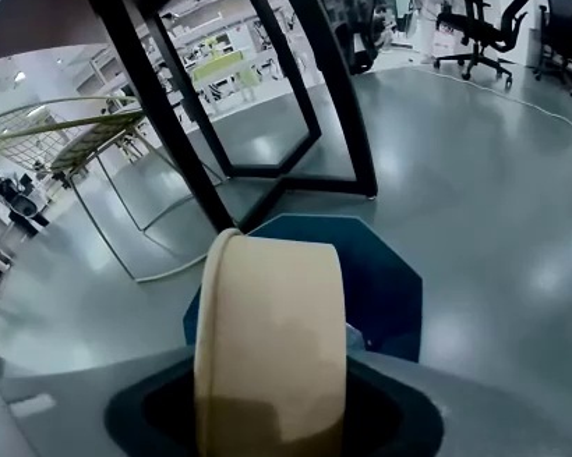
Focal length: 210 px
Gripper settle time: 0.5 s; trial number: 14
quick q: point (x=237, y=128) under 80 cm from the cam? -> No
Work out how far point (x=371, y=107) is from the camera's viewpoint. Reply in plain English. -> Roughly 102.3 cm.
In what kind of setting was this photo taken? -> The photo was taken indoors, in a room with a smooth grey floor that resembles a laboratory or workspace.
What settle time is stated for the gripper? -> The stated gripper settle time is 0.5 s.
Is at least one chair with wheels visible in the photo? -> Yes, there is.
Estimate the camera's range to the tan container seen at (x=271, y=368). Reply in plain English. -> Approximately 6.8 cm.
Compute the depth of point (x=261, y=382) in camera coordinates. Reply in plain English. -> Looks like 6.5 cm.
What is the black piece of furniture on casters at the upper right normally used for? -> Sitting at a desk
